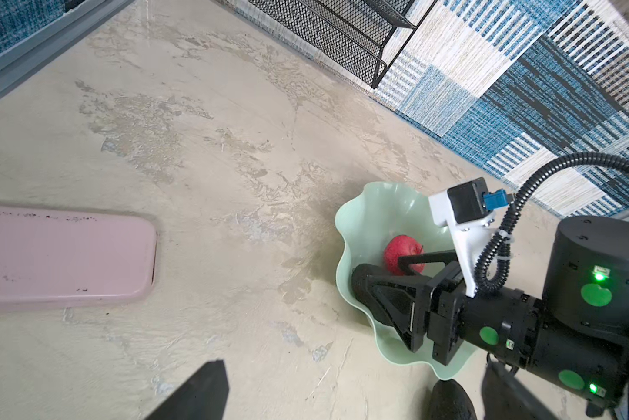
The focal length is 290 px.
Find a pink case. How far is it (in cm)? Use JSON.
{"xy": [30, 258], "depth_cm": 21.2}
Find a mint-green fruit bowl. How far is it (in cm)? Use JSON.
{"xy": [387, 212], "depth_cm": 41.5}
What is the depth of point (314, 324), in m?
0.324
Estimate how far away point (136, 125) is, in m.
0.328
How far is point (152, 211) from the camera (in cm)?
29.5
